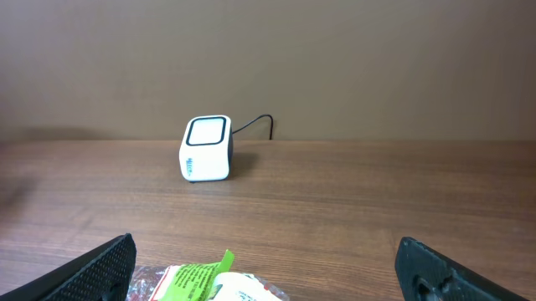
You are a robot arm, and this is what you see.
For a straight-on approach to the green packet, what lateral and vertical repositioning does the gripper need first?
Shift it 8 cm to the left and 16 cm down.

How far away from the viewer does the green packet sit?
Estimated at 26 cm.

